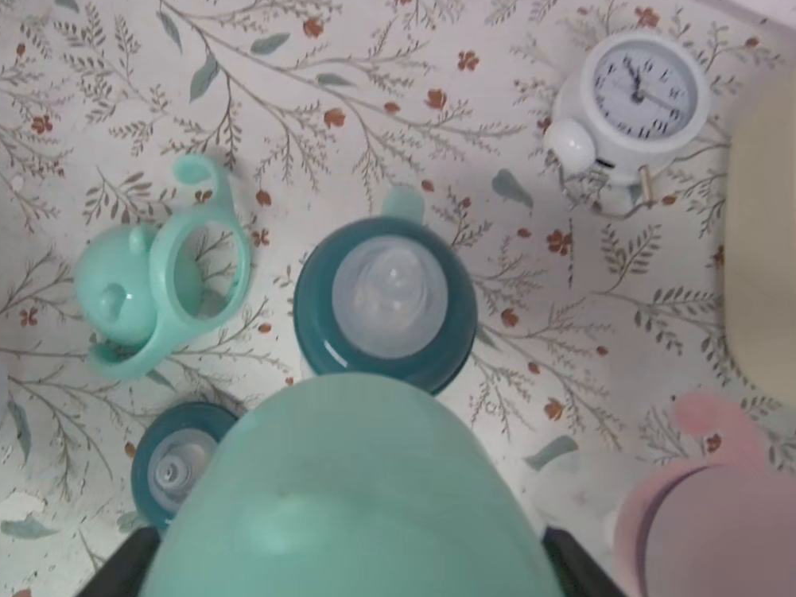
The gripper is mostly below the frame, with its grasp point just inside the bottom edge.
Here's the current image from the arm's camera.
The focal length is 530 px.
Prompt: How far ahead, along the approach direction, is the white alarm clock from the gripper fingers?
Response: About 11.4 inches.

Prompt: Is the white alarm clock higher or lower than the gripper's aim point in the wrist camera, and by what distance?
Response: Up 0.6 inches.

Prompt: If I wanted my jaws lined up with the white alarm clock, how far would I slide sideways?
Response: Right 7.0 inches.

